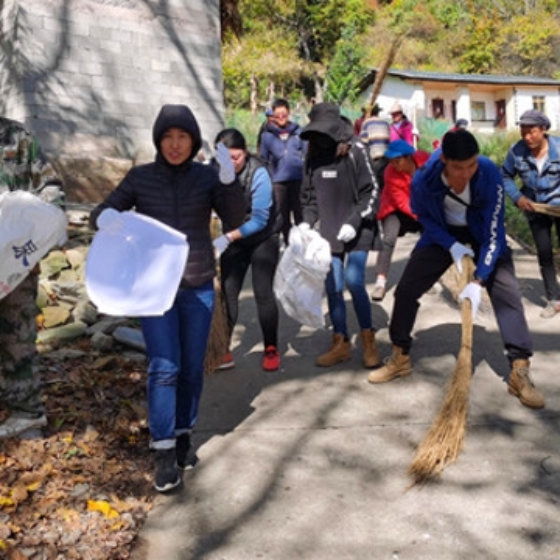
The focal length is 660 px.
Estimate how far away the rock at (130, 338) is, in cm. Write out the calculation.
Opposite edges: (111, 333), (144, 343)
Actual size ≈ 27.4 cm
Apparent size = √((144 - 111)² + (343 - 333)²) = 34 px
Depth = focal length × actual size / apparent size = 660 × 27.4 / 34 = 531.9 cm
